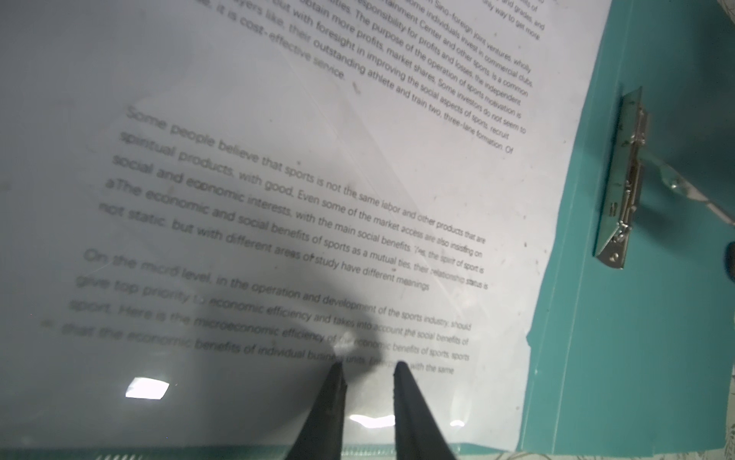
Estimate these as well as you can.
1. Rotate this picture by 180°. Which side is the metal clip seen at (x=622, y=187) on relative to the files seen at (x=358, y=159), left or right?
left
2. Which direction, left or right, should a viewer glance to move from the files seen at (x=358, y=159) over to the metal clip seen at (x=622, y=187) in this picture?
right
